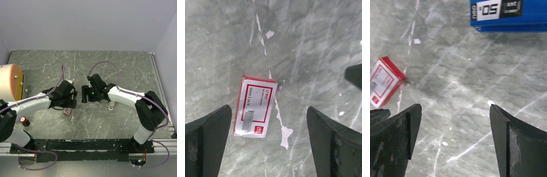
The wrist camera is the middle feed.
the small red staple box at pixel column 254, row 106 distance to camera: 17.3 cm
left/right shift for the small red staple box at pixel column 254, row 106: left by 1.6 cm
